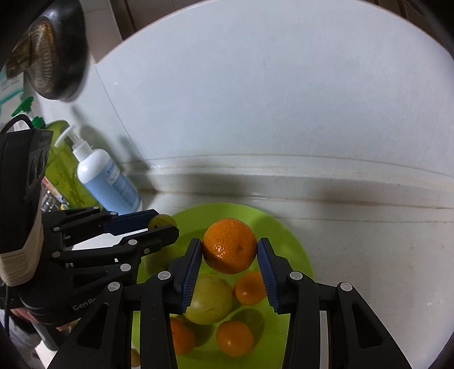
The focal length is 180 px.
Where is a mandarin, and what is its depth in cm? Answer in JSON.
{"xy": [230, 245], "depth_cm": 10.9}
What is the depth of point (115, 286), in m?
0.061
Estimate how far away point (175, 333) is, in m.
0.114
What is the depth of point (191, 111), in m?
0.181
